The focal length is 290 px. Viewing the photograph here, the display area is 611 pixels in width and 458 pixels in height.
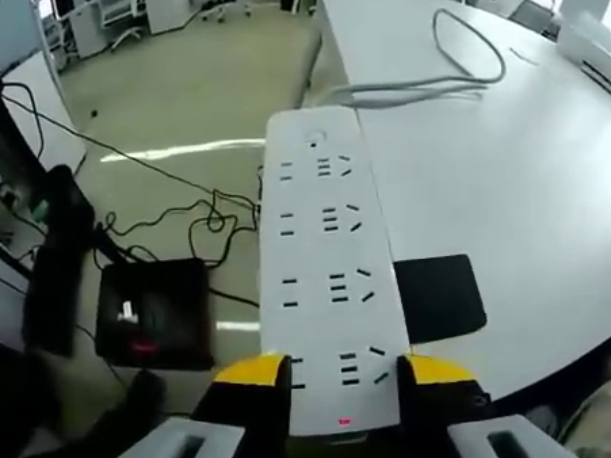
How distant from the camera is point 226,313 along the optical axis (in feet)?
2.937

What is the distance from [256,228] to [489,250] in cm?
93.8

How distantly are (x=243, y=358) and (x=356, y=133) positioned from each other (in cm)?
82.1

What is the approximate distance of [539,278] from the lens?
15.4 centimetres

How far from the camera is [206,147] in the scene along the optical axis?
4.257 ft

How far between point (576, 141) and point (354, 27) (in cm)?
40.1

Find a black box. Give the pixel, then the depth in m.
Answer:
(152, 312), 0.822 m

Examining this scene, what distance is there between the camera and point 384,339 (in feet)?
0.413

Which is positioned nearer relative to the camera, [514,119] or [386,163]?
[386,163]

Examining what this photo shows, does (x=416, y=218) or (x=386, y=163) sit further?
(x=386, y=163)

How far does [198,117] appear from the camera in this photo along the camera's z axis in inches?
56.41

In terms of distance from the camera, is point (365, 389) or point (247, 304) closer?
point (365, 389)

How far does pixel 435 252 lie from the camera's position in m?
0.167

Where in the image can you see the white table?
(538, 186)

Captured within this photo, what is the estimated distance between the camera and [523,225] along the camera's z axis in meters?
0.178

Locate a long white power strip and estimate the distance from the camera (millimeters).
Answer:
(327, 260), 152 millimeters

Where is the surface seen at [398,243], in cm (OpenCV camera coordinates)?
(5.8, 0.9, 17.1)

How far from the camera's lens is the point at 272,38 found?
2.077 m

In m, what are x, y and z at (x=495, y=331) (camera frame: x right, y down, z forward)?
(0.113, 0.064, 0.137)

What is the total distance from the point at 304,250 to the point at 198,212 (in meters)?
1.036
